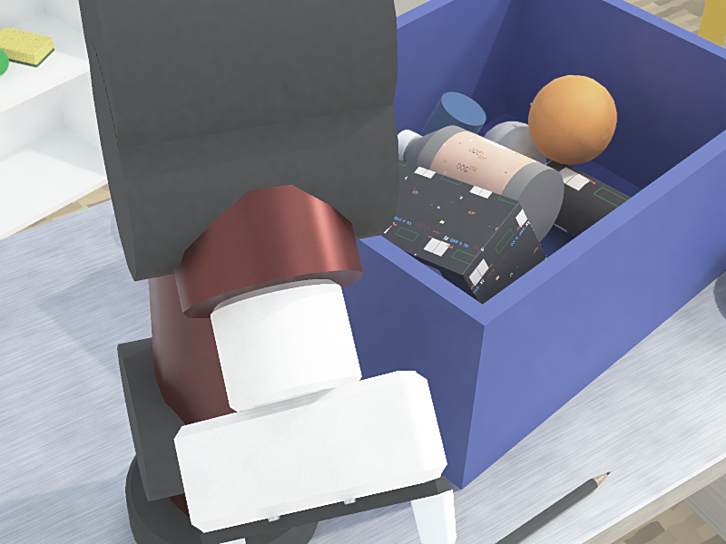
[INFO] the point at column 332, row 225 distance to camera: 0.51 m
[INFO] distance from camera to the point at column 711, row 34: 2.55 m
[INFO] nearest pick (the point at column 599, row 183, the point at column 425, row 322): the point at column 425, row 322
[INFO] distance from camera to the point at column 200, row 70: 0.46 m
[INFO] the point at column 549, row 111 camera range: 1.05 m
[INFO] depth to the point at column 713, row 351: 1.01 m
